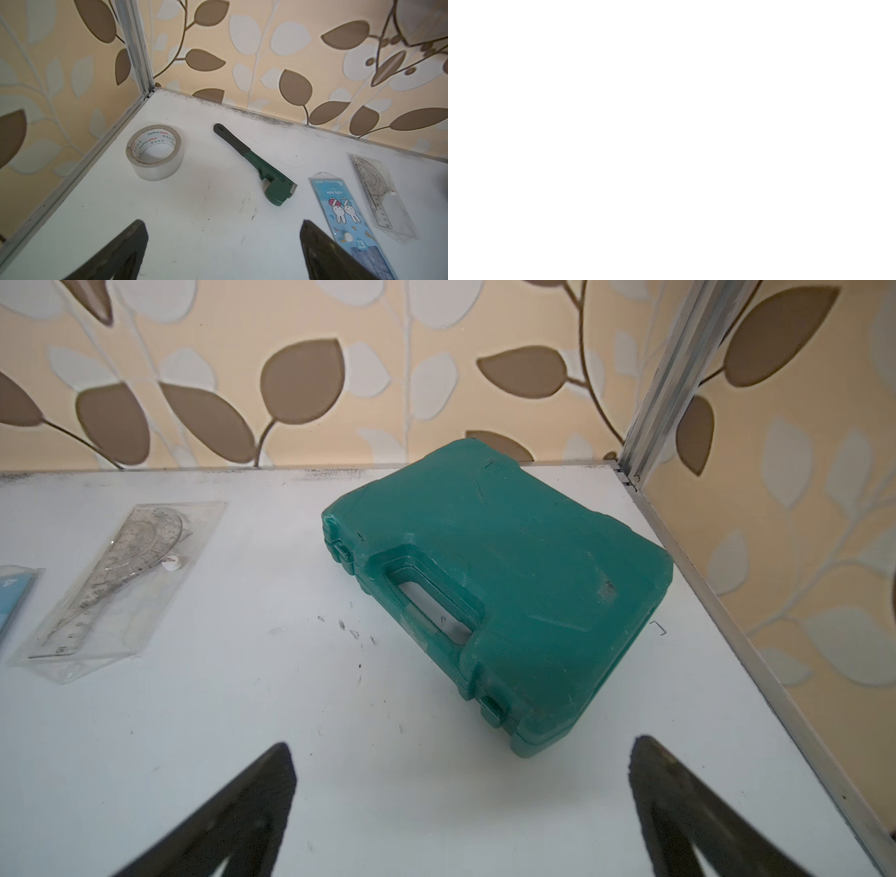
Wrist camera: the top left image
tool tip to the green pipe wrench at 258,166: 24.8 centimeters.
